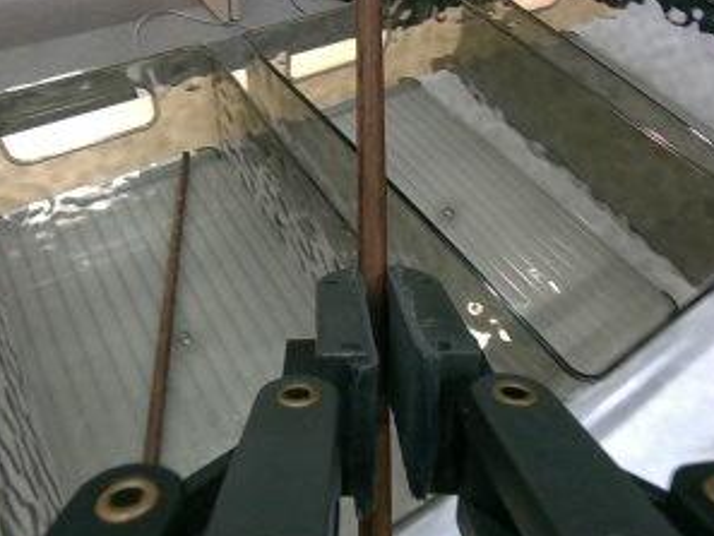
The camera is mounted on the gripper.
Going by depth from the camera, is the spot at pixel <556, 534> the nearer one relative to the chopstick at <371, 167>? Reply YES or NO.
=> YES
Give the 3D distance separating the spot at pixel <686, 457> and the chopstick at <371, 167>. (Unit: m)
=> 0.256 m
camera to the spot at pixel <68, 354> distance pls
(Unit: m)
=> 0.249 m
From the camera, how far is the spot at pixel <686, 457> (m)?
=> 0.261 m
From where this photo was taken, how far away is the spot at pixel <657, 429> (m)?
=> 0.269 m
Less than 0.2 m between the lens and the spot at pixel <551, 231>? Reply YES or NO.
=> NO
For my depth test, please say which of the spot at pixel <217, 104> and the spot at pixel <145, 417> is the farther object.
=> the spot at pixel <217, 104>
